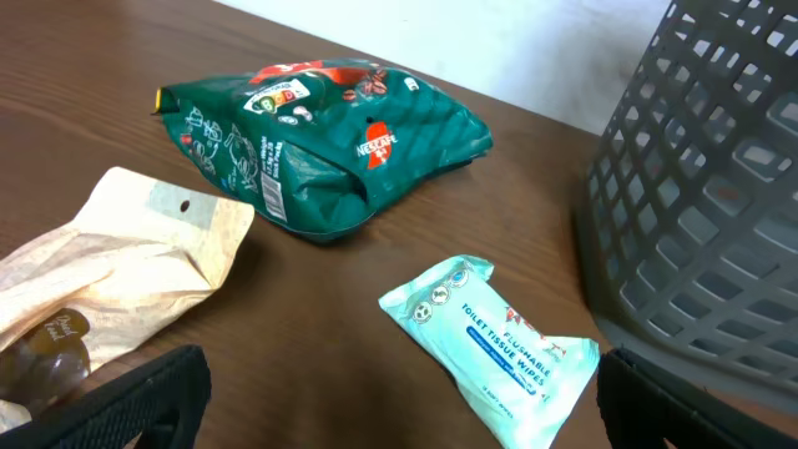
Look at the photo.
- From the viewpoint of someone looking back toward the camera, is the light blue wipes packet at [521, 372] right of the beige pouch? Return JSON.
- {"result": "no"}
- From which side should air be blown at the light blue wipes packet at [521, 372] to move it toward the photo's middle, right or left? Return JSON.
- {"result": "right"}
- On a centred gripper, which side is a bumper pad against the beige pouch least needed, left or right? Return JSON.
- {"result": "right"}
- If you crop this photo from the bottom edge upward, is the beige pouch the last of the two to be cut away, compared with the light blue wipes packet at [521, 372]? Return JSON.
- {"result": "yes"}
